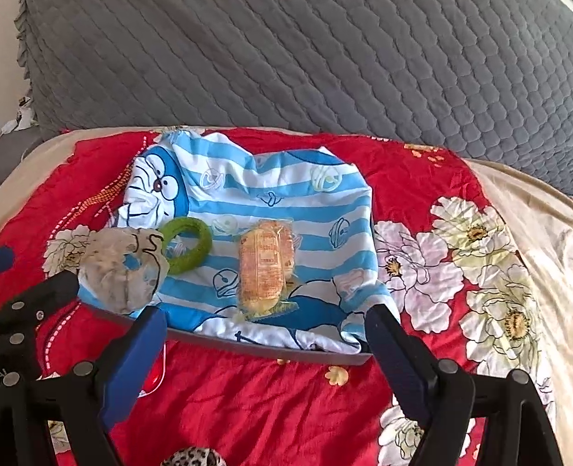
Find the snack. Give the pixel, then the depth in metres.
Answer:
(266, 269), 0.249 metres

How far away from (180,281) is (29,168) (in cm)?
51.2

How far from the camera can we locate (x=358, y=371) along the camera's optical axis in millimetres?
239

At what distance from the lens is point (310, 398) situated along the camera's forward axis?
223 mm

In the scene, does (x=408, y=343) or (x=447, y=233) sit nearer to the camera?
(x=408, y=343)

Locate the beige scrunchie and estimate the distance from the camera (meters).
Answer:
(123, 273), 0.230 meters

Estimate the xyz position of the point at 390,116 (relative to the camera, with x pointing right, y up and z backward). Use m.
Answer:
(0.227, 0.250, -0.546)

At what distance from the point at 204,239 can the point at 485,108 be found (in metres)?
0.67

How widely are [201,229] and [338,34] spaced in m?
0.45

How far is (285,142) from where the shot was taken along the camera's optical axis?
0.48 meters

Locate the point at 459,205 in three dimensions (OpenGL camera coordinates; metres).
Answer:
(0.266, 0.041, -0.377)

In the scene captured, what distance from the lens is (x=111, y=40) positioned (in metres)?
0.43

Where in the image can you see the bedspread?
(280, 407)

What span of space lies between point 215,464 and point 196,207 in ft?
1.04

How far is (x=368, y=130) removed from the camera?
1.865 feet

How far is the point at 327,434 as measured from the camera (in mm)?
199

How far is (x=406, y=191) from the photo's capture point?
0.40 m

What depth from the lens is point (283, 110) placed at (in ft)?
1.81

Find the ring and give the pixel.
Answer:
[185,243]

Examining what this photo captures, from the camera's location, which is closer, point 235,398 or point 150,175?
point 235,398

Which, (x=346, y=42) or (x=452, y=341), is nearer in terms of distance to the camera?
(x=452, y=341)
